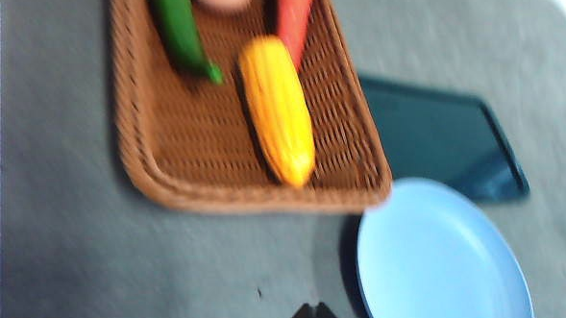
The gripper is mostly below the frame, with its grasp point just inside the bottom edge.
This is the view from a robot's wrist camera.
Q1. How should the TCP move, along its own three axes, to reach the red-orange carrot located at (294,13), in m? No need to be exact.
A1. left by 0.02 metres, up by 0.10 metres, forward by 0.33 metres

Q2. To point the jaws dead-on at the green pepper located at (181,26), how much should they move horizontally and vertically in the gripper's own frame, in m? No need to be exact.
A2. left by 0.11 metres, up by 0.09 metres

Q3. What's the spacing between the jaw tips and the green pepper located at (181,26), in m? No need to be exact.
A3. about 0.30 metres

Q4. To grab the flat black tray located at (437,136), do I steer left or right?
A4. right

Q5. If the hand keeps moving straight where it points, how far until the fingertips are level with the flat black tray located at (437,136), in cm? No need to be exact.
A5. about 40 centimetres

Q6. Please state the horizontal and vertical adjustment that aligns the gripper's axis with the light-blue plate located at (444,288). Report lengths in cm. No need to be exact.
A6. right by 12 centimetres, down by 14 centimetres

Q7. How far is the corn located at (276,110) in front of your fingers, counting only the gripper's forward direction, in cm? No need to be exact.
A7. about 24 centimetres

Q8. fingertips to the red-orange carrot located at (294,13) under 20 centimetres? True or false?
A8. false

